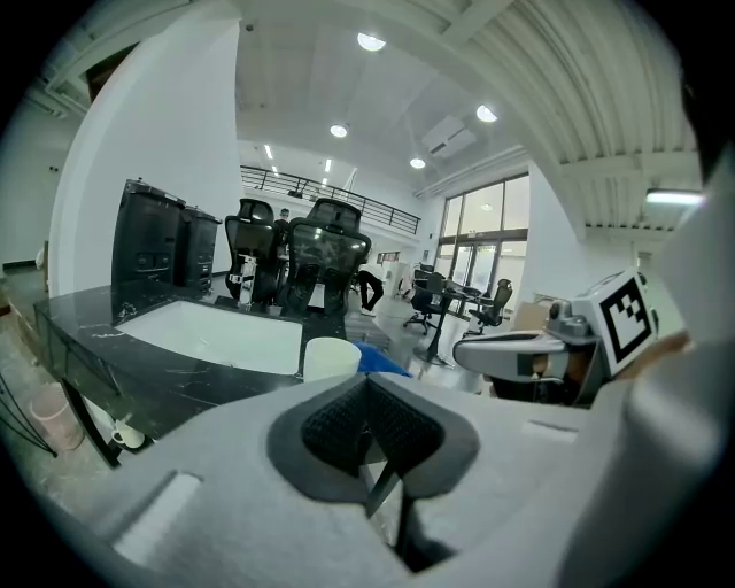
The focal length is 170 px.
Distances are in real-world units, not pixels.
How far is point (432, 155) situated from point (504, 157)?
2070 mm

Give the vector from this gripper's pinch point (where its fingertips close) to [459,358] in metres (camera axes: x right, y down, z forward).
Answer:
(0.084, 0.014, 0.044)

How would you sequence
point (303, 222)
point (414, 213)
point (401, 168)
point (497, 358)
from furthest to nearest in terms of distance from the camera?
point (414, 213) → point (401, 168) → point (303, 222) → point (497, 358)

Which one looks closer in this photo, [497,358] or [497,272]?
[497,358]

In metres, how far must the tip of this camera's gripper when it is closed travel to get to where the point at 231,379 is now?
0.24

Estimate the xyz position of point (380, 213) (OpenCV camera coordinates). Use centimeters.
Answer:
(46.4, -271.2, 571.6)

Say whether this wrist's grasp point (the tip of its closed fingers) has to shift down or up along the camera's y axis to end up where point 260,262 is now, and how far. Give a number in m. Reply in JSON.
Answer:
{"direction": "up", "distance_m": 0.279}

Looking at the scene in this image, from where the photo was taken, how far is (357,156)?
454.6cm

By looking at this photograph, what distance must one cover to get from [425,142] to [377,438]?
590.8cm

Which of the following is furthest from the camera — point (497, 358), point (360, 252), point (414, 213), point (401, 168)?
point (414, 213)

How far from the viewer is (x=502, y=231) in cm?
384.0

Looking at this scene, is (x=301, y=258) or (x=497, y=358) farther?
(x=301, y=258)

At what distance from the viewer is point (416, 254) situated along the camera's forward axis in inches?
245.95

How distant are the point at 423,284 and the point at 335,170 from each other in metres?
5.12

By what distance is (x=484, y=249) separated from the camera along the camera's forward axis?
172.49 inches

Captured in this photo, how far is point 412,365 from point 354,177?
561.1 centimetres

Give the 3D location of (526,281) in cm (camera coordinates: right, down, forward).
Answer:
(342.2, -19.0, 295.0)

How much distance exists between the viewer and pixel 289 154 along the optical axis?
166.15 inches

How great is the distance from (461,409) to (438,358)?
2048 millimetres

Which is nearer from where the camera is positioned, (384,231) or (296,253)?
(296,253)

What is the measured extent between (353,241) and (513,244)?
474.6 cm

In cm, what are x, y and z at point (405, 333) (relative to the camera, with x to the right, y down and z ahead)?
(58.6, 65.2, 255.1)

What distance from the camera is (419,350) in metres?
2.01

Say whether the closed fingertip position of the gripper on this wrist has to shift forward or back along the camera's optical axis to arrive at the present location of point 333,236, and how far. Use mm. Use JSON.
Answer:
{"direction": "forward", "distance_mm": 862}

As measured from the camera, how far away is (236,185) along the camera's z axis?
2.65 meters

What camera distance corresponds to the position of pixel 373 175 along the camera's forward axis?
509.3 cm

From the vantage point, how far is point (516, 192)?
343.7cm
